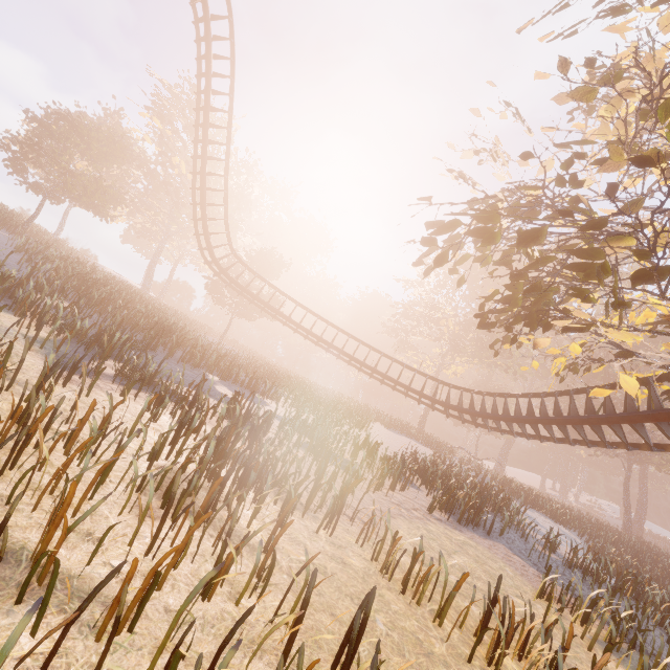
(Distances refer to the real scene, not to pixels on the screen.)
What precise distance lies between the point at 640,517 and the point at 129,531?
64.0 meters

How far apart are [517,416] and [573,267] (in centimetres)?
1183

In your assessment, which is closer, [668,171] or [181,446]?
[181,446]

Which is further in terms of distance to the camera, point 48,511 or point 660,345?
point 660,345

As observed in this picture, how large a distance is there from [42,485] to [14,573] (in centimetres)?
159

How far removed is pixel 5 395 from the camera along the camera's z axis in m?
6.41

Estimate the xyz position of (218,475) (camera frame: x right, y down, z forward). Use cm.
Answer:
(-235, 284, 675)

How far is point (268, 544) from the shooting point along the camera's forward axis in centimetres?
559

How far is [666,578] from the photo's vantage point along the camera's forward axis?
24.1m

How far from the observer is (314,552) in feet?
20.8

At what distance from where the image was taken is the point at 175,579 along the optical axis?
427 centimetres

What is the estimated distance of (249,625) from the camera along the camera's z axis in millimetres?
4129

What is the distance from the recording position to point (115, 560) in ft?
13.5

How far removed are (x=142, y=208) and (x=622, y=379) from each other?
51.5m

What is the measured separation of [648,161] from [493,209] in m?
3.08

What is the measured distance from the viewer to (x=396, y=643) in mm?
5031

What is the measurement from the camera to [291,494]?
7145 millimetres

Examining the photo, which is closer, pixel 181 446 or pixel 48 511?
pixel 48 511

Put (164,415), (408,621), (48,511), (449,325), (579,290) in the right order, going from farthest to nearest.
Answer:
1. (449,325)
2. (164,415)
3. (579,290)
4. (408,621)
5. (48,511)

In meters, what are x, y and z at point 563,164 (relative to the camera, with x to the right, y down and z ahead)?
(4.88, -3.63, 7.14)

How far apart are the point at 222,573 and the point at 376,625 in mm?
2767

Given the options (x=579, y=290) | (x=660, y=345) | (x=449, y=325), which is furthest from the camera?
(x=660, y=345)

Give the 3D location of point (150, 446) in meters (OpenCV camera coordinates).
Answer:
(-3.98, 2.40, 7.21)
